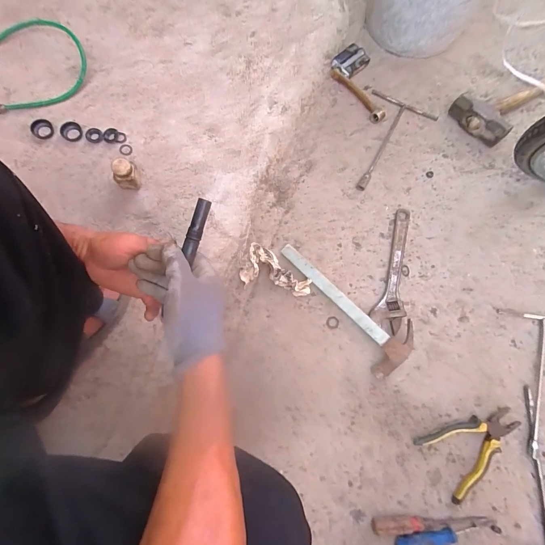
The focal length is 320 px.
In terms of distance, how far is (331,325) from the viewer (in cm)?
66.7

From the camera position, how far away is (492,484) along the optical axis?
575 mm

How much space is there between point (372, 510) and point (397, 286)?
42.0cm

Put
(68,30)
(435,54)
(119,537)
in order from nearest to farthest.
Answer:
1. (119,537)
2. (68,30)
3. (435,54)

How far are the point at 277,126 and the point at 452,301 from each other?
1.864 feet

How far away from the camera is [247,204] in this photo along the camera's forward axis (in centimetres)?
73.6

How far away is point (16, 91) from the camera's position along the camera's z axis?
0.68 metres

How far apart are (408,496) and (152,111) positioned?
92.7cm

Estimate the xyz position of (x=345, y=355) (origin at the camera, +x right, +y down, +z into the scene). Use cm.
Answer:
(14.8, 16.9, 64.6)

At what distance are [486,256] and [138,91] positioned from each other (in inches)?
33.19

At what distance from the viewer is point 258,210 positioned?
0.74 m

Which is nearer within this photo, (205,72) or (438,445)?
(438,445)

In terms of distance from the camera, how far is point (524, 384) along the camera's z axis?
620mm

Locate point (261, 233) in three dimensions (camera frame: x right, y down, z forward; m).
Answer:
(-0.024, -0.090, 0.726)

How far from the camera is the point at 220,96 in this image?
0.75m

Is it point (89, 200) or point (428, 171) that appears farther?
point (428, 171)

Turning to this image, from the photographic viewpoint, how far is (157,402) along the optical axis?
61.2cm

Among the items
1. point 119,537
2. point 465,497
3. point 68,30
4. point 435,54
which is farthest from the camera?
point 435,54

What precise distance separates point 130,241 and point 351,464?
542 mm

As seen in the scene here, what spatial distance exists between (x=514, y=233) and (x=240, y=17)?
0.84 meters

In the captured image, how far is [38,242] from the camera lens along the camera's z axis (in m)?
0.30

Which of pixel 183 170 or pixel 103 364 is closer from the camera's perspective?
pixel 103 364

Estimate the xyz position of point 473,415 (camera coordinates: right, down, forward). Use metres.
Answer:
(0.381, 0.270, 0.603)
